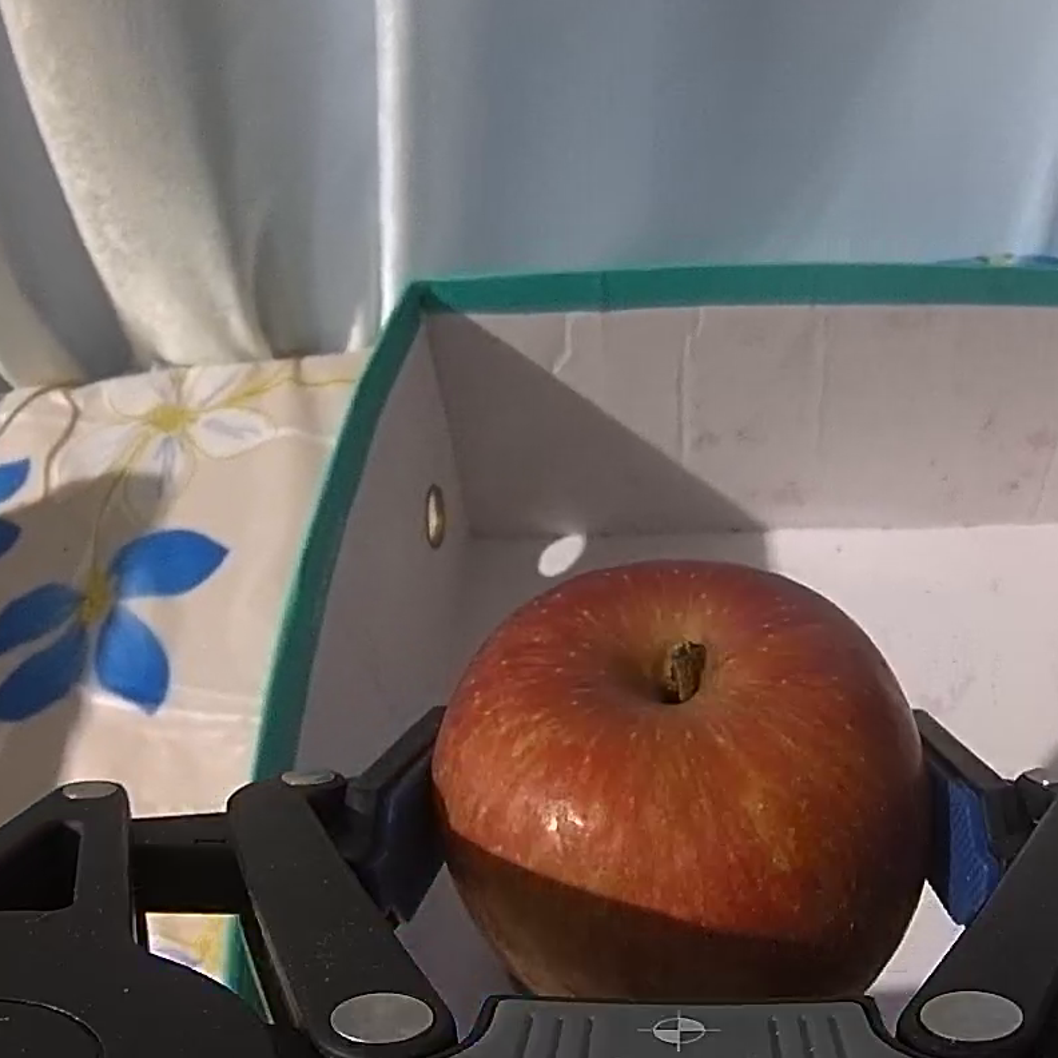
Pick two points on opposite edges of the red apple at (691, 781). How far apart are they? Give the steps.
Actual span ≈ 5.6 cm
Opposite edges: (434, 781), (927, 781)
Span in the image = 927 − 434 = 493 px
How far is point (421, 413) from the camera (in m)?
0.279
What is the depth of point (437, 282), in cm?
26.8
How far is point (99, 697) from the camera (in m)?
0.294
